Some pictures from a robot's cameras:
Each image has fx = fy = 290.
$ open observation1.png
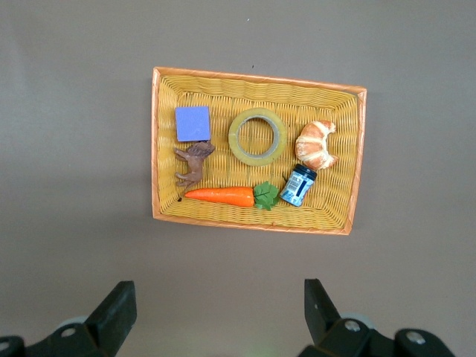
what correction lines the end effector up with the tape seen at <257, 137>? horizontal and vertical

5.1cm right and 9.6cm up.

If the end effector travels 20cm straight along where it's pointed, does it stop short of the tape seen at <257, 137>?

yes

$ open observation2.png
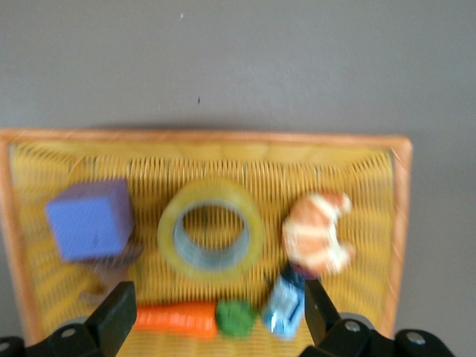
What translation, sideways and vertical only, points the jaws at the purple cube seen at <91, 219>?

Move 12.2cm left and 1.3cm up to align with the purple cube seen at <91, 219>.

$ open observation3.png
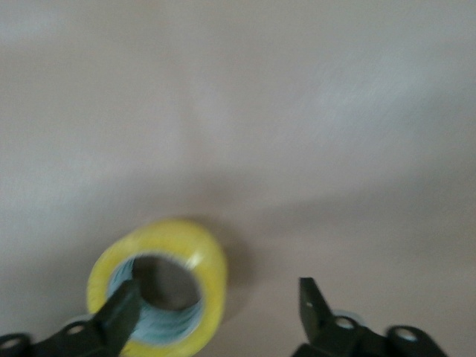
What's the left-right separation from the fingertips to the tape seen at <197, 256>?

It comes to 2.1cm left.

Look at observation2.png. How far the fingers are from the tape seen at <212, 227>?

The tape seen at <212, 227> is 16.7cm away.

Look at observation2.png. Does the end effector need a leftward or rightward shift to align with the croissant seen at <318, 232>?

My answer: right.

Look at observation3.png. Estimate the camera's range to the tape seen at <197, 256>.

About 21.7cm from the camera.

